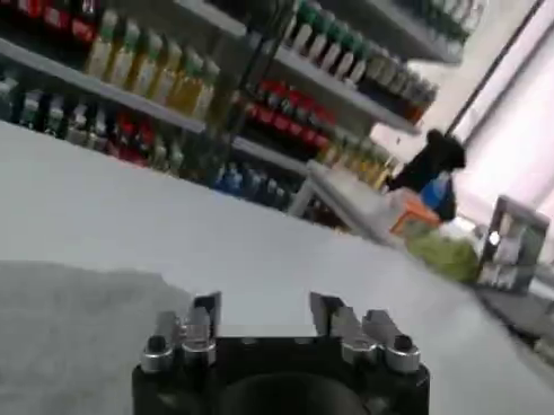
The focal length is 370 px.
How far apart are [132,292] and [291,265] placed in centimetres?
27.8

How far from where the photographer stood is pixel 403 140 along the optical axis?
1.937 metres

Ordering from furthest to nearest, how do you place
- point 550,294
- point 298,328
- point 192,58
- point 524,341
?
point 550,294, point 192,58, point 524,341, point 298,328

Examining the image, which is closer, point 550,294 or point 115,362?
point 115,362

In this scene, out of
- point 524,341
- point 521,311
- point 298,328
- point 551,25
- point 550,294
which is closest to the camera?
point 298,328

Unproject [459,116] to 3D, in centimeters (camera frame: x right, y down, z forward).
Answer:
(81.6, -40.7, 174.3)

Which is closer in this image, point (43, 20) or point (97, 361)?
point (97, 361)

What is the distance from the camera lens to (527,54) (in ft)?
8.703

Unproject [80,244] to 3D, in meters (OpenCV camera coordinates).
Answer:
(-0.197, 0.037, 0.356)

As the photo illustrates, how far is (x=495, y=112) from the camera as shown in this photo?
278.1cm

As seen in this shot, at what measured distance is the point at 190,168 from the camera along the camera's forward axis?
1.402 metres

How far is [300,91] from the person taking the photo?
5.895 ft

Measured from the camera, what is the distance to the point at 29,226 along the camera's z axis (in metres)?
0.339

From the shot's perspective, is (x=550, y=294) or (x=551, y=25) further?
(x=551, y=25)

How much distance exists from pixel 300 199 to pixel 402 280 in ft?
2.399

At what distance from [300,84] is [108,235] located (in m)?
1.543

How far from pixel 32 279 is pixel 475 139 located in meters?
3.081

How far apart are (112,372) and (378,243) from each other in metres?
0.917

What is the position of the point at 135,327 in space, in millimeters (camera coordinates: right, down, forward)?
(-120, 102, 305)

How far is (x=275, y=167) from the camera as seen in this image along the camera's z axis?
5.792ft

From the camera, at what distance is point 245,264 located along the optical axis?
0.494 m

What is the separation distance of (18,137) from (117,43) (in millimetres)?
825

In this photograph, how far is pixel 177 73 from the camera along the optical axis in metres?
1.261
